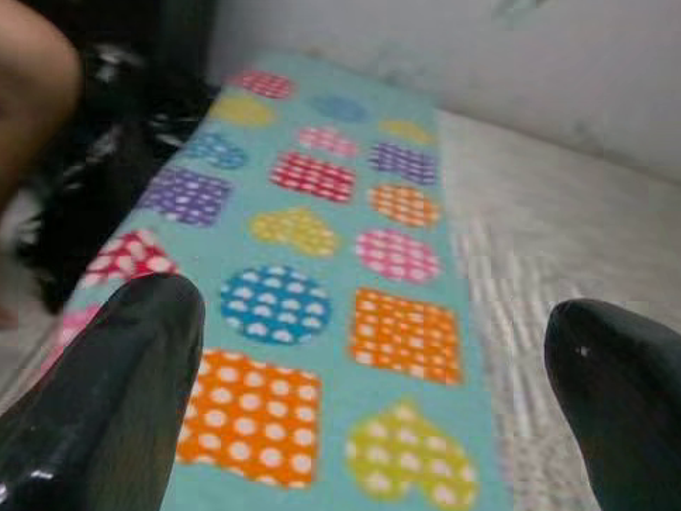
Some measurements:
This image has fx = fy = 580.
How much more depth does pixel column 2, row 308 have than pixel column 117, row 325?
0.931 metres
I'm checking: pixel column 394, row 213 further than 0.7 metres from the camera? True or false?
true
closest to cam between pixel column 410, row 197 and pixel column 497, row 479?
pixel column 497, row 479
